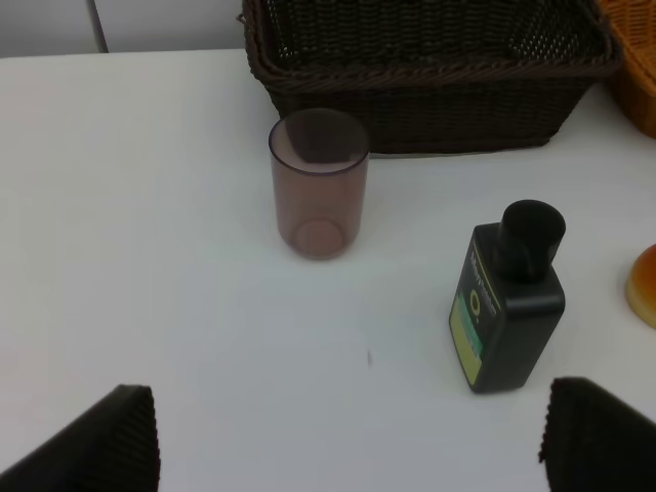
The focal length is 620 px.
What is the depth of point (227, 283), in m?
0.46
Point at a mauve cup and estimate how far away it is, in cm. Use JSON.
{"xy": [320, 146], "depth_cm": 43.8}
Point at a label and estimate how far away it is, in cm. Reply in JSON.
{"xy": [477, 308], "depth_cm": 37.3}
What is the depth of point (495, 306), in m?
0.34
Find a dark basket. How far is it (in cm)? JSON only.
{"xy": [438, 76], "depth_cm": 46.3}
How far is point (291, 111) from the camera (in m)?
0.48
